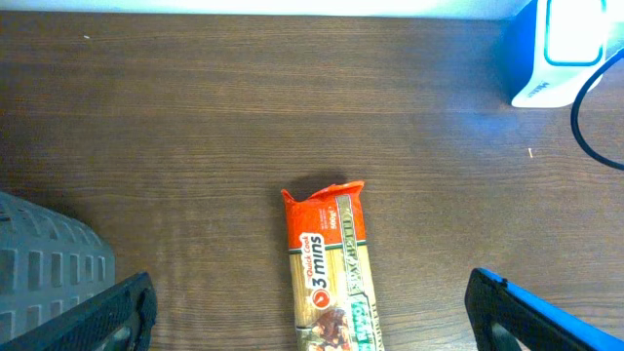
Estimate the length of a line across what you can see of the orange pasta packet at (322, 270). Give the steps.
Real span: about 7.9 cm
Opposite edges: (292, 275), (369, 265)
Apparent span = sqrt((369 - 292)^2 + (275 - 265)^2) = 78 px
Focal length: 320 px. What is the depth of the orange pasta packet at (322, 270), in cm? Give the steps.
Distance = focal length * real span / apparent span = 320 * 7.9 / 78 = 32.4 cm
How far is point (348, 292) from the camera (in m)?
0.317
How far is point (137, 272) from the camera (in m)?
0.341
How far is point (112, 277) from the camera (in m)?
0.335
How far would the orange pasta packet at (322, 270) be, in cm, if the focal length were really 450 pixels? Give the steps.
Distance = focal length * real span / apparent span = 450 * 7.9 / 78 = 45.6 cm
